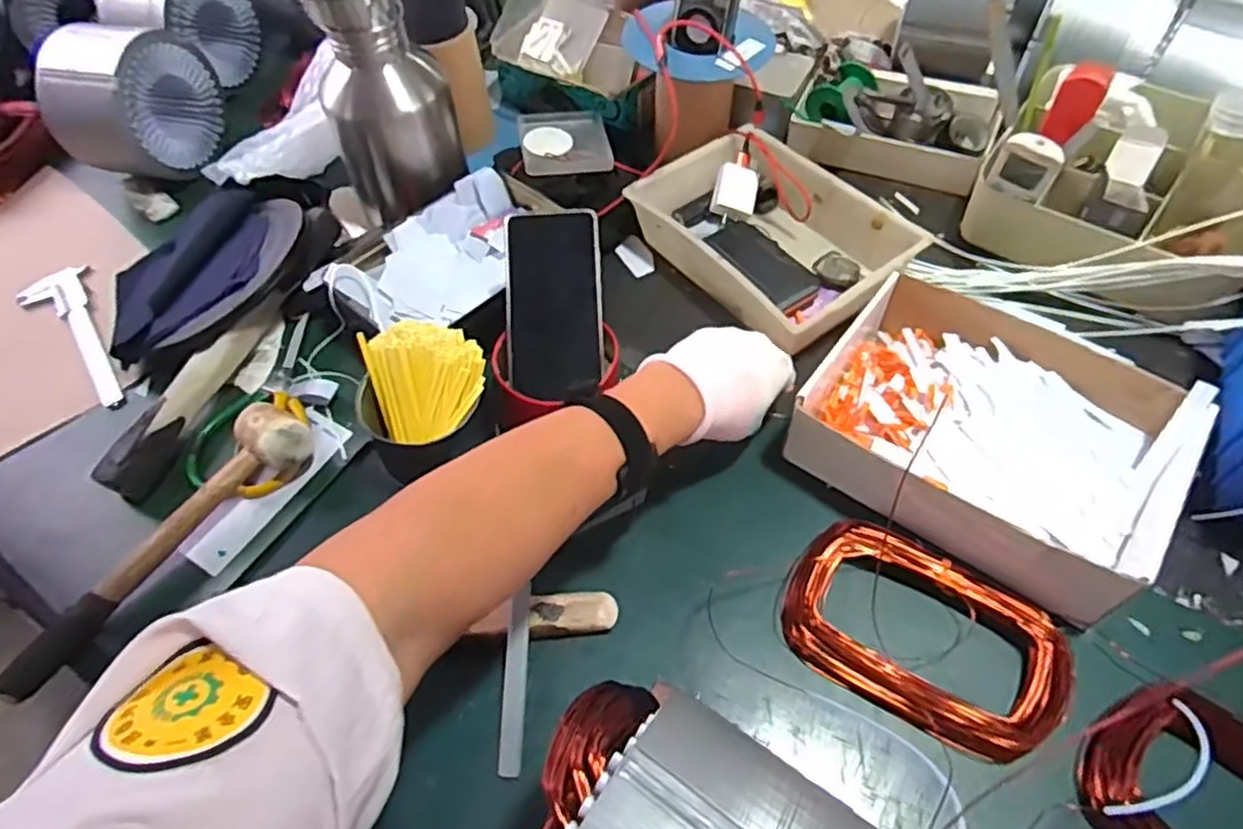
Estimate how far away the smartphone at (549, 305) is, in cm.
58.2
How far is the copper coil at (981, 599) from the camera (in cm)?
47.6
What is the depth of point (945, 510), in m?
0.50
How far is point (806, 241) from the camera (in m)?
0.65
